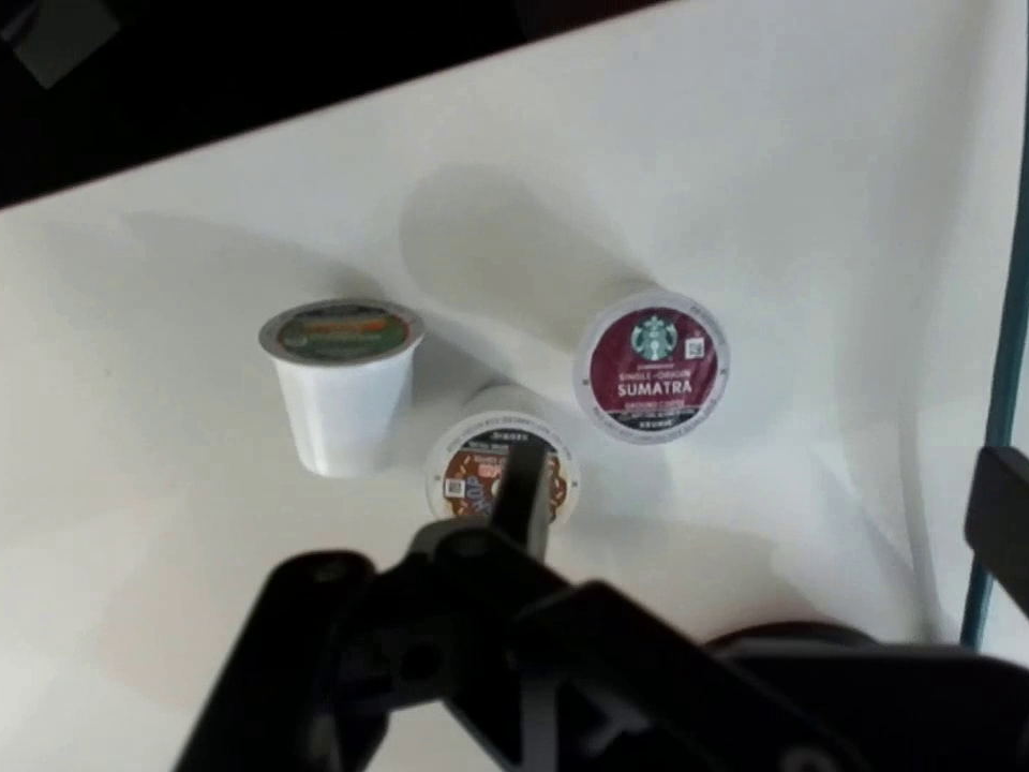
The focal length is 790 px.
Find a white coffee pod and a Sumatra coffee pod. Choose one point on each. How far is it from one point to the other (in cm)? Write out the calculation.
White coffee pod: at (340, 344), depth ≈ 24.8 cm
Sumatra coffee pod: at (654, 346), depth ≈ 25.3 cm
Difference across the image ≈ 9.9 cm
Depth difference = 25.3 - 24.8 = 0.5 cm
Total distance = √(difference across the image² + depth difference²) = √(9.9² + 0.5²) = 9.9 cm
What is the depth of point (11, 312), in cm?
27.0
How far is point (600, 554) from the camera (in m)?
0.333
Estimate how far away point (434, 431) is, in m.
0.303
